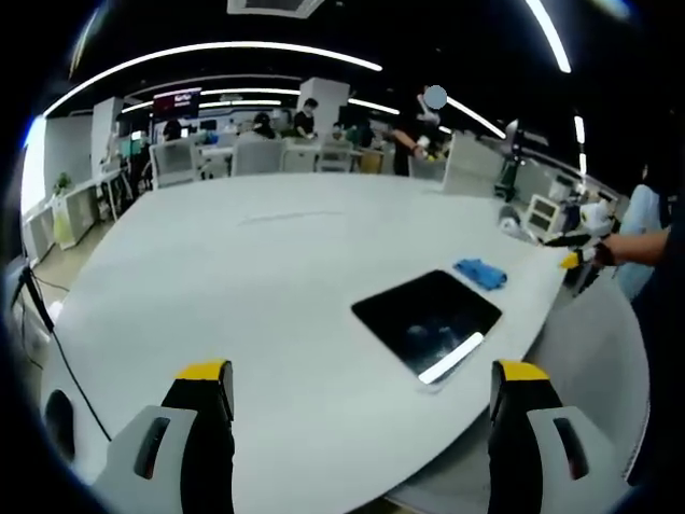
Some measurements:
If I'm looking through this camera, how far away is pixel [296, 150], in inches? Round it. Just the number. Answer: 109
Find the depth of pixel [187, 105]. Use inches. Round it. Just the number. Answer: 69
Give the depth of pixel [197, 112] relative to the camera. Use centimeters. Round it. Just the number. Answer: 188
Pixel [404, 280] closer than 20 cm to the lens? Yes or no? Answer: No
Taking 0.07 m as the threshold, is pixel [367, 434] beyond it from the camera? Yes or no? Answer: Yes
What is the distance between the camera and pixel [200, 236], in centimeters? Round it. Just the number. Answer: 46
